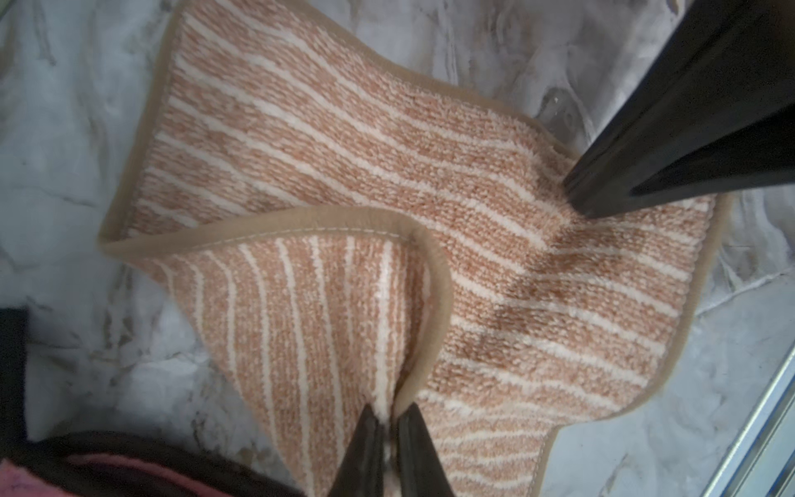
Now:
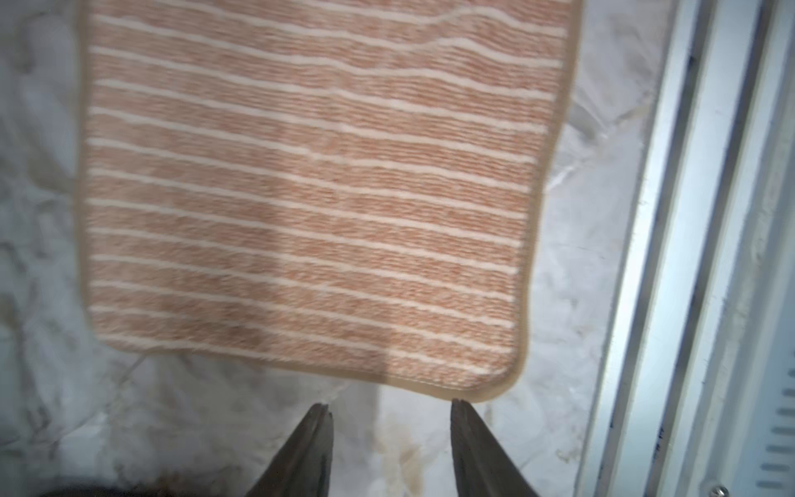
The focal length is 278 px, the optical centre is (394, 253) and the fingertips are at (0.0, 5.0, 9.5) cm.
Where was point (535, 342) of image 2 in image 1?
[677, 424]
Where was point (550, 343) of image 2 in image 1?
[688, 429]
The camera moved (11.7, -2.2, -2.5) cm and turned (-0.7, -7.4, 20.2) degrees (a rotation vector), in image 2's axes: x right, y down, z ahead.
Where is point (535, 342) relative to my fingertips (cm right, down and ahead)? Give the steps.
Same point in image 1: (677, 424)
Lens distortion: small
Without the rotation = (677, 424) rotated by (0.7, 7.4, -20.2) degrees = (811, 316)
Shift in x = 811 - 535 = 276 px
Pixels from centre = 811 - 394 = 417 px
Depth = (focal length * move right - pixels from centre * move ahead) / shift = (278 * 11.7 - 417 * (-2.5)) / 276 = (3252.6 - (-1042.5)) / 276 = 4295.1 / 276 = 15.6 cm
Right of the camera: about 8.0 cm
Down from the camera: about 4.6 cm
From the fingertips = (right, down, depth) - fingertips = (8.0, 4.6, 15.6) - (0.0, 5.0, 9.5) = (8.0, -0.4, 6.1) cm
Between the fingers? no
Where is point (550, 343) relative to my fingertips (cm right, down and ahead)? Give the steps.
Same point in image 1: (688, 429)
Lens distortion: small
Without the rotation = (688, 429) rotated by (0.7, 7.4, -20.2) degrees = (828, 317)
Shift in x = 828 - 550 = 278 px
Pixels from centre = 828 - 394 = 434 px
Depth = (focal length * move right - pixels from centre * move ahead) / shift = (278 * 11.7 - 434 * (-2.5)) / 278 = (3252.6 - (-1085)) / 278 = 4337.6 / 278 = 15.6 cm
Right of the camera: about 8.8 cm
Down from the camera: about 4.7 cm
From the fingertips = (right, down, depth) - fingertips = (8.8, 4.7, 15.6) - (0.0, 5.0, 9.5) = (8.8, -0.3, 6.1) cm
Between the fingers? no
